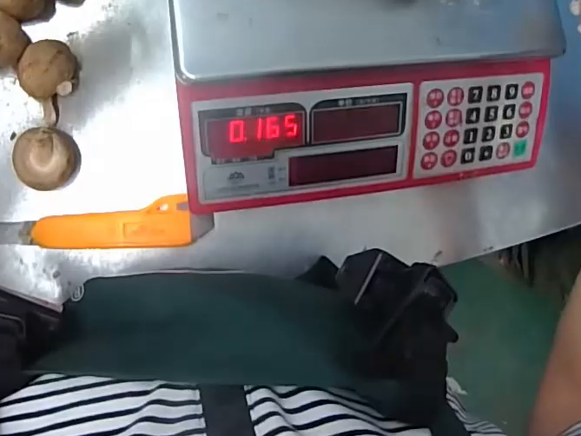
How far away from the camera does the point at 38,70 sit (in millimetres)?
363

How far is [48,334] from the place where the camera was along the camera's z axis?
28.0cm

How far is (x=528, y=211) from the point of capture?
1.576 ft

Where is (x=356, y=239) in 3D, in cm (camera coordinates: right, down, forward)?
(5.6, 1.9, 44.8)

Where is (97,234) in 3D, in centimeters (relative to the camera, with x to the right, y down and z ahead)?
(-14.5, 1.5, 38.6)

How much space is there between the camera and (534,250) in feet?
3.597

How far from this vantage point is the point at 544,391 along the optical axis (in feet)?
1.211

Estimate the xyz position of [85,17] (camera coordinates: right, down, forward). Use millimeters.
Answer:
(-168, -163, 394)

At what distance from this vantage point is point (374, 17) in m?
0.327

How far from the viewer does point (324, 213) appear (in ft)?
1.463

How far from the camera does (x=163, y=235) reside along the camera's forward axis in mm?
401

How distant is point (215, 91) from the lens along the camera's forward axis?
0.337 metres
